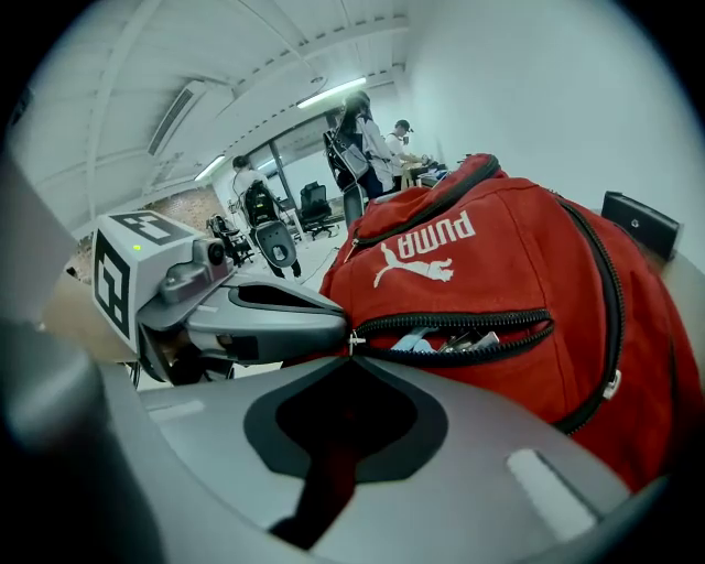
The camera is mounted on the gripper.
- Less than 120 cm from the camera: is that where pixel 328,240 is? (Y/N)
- N
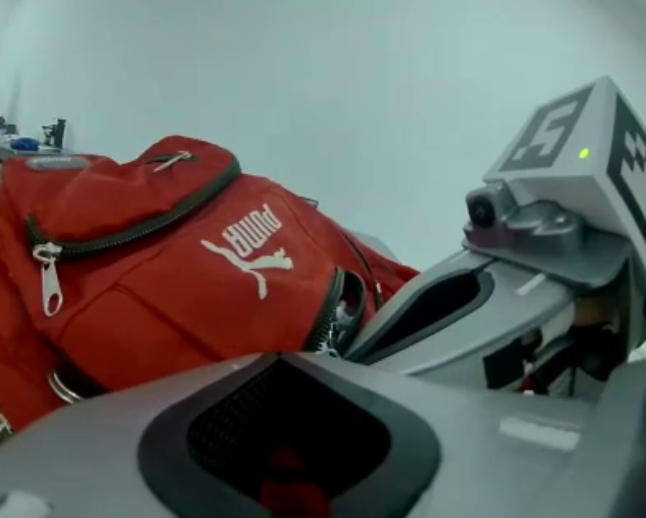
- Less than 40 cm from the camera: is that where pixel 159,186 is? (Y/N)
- Y
